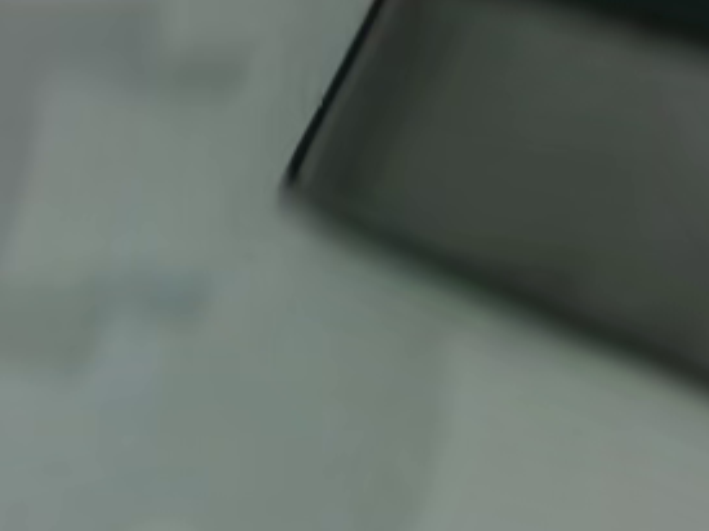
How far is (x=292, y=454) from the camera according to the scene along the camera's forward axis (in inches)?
12.65

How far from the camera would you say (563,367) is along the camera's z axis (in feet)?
1.001

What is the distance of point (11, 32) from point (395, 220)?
0.123 metres

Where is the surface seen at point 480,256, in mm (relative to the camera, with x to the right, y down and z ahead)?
(26, -2, 316)

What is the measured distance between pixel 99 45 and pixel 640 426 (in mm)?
164

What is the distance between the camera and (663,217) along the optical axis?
0.999 feet

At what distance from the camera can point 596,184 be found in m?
0.312

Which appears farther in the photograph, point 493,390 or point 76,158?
point 76,158

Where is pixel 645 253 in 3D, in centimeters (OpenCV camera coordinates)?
(5.6, -0.2, 30.3)

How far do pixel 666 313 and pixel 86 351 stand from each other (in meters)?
0.130

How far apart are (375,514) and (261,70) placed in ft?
0.350

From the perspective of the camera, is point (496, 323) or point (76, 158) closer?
point (496, 323)

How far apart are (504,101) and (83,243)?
0.103 meters

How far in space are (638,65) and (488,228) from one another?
0.043 m

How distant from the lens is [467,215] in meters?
0.320

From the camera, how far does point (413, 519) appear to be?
1.006ft

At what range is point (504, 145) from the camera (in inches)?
12.67

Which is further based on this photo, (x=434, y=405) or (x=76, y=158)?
(x=76, y=158)

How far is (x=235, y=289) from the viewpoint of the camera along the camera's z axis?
33.9cm

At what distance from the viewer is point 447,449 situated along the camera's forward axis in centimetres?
30.9

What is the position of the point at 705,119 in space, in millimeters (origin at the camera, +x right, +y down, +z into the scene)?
(68, -28, 308)
